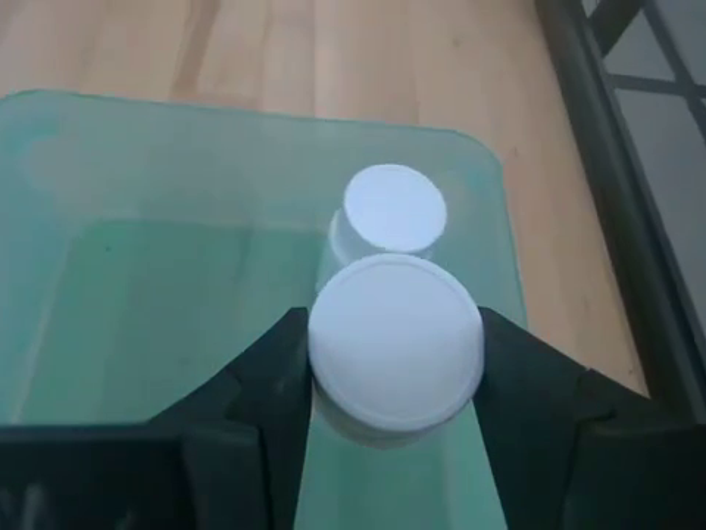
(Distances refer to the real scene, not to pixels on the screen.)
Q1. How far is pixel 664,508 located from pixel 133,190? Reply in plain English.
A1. About 20 cm.

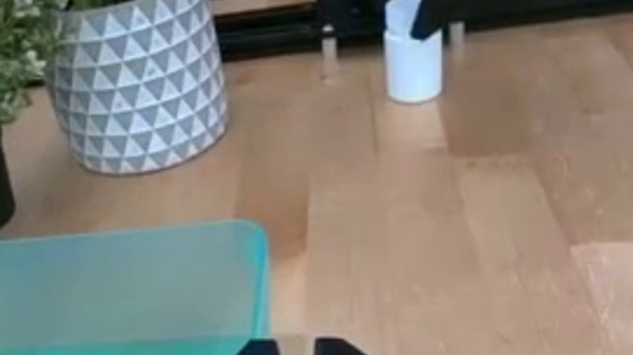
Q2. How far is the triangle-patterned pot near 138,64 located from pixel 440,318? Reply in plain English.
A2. About 26 cm.

